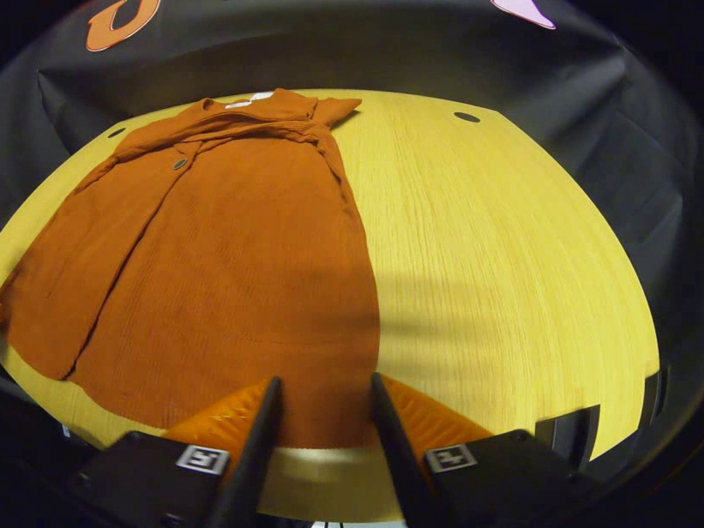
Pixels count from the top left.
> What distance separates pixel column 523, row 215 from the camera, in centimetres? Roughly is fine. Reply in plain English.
From the viewpoint of this photo, pixel column 523, row 215 is 27cm away.
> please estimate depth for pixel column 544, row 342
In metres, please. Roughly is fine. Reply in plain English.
Pixel column 544, row 342 is at a depth of 0.17m.
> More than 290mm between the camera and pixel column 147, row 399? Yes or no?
No
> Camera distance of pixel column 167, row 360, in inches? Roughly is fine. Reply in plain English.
Pixel column 167, row 360 is at a depth of 6in.
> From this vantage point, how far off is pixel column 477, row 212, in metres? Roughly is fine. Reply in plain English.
Pixel column 477, row 212 has a depth from the camera of 0.26m.
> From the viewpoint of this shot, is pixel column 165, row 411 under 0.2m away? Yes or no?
Yes
